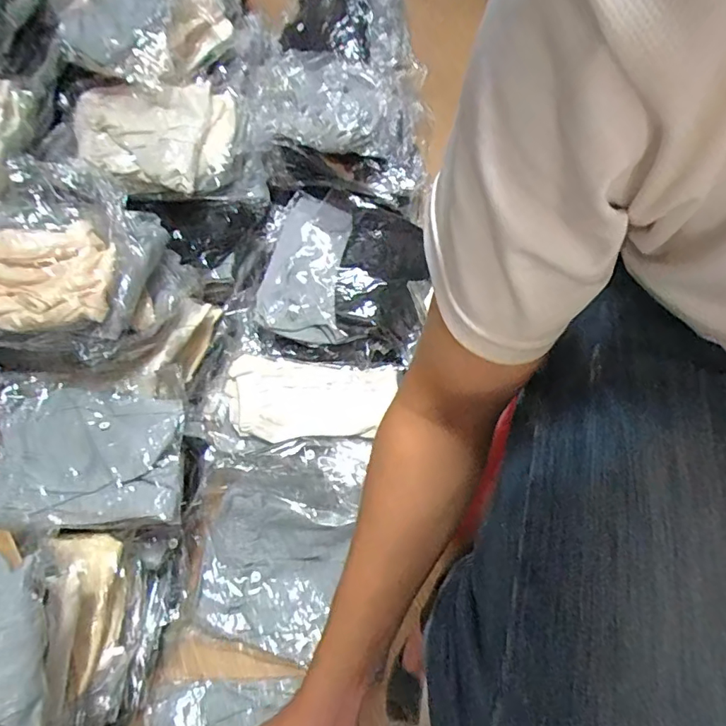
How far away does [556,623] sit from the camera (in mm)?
238

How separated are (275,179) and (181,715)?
79.5cm

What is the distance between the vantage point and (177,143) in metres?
0.80

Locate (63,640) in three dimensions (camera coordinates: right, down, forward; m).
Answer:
(-0.283, 0.261, 0.485)

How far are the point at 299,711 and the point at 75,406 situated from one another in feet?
1.52

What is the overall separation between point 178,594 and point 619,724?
605 mm

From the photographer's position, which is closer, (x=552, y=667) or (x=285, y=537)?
(x=552, y=667)

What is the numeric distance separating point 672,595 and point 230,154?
0.84 metres

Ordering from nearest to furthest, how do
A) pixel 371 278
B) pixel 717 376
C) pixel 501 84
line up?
1. pixel 501 84
2. pixel 717 376
3. pixel 371 278

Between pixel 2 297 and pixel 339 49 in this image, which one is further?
pixel 339 49

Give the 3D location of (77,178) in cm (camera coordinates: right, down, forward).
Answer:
(-32.7, -21.2, 58.9)

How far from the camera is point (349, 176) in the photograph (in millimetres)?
864

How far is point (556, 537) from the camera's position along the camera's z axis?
265mm

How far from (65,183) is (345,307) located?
37.3 cm

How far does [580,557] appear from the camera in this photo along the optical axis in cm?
25.5

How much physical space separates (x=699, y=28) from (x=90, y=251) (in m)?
0.61

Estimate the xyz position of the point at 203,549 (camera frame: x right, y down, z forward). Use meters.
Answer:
(-0.222, 0.259, 0.712)

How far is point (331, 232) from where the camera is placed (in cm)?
82.7

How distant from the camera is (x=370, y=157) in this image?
2.716 ft

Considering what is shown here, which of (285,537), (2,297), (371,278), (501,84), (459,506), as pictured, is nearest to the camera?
(501,84)

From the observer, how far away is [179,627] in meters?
0.68

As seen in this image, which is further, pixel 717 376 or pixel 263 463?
pixel 263 463

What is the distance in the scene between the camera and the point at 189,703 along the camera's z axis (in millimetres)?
633
